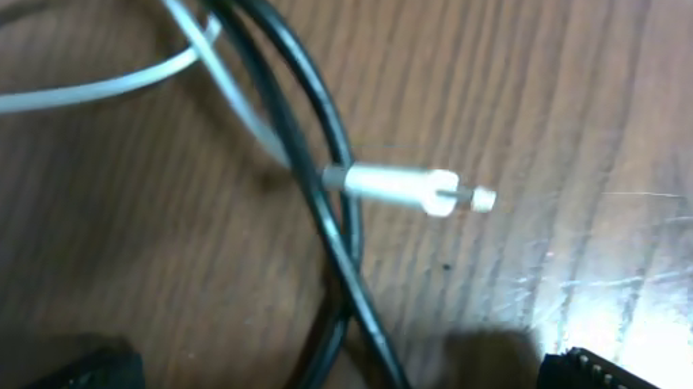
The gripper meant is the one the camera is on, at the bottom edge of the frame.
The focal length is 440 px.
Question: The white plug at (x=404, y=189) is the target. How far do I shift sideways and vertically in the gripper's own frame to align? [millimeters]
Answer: right 13 / up 38

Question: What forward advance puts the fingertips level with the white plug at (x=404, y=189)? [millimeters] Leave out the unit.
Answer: 13

